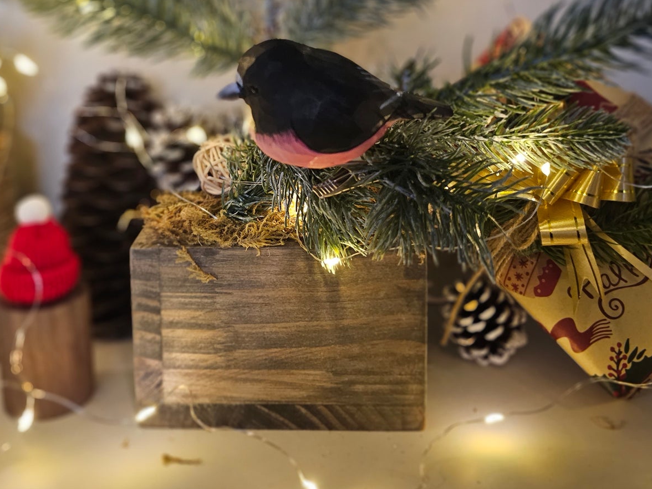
Input: Is the gold ribbon bow @ (570, 212) more than 80 millimeters wide, edge to edge? Write 1 for yes and 0 for no.
Output: 0
Input: what is distance between the wooden crate @ (277, 340) and the pine cone @ (106, 195)
Measure in mm.
Output: approx. 249 millimeters
Input: Is the breadth of the pink robin bird ornament smaller than 100 millimeters? Write 1 for yes and 0 for no.
Output: 1
Input: Is the pine cone @ (106, 195) more than 70 millimeters wide, edge to edge? Write 1 for yes and 0 for no.
Output: 0
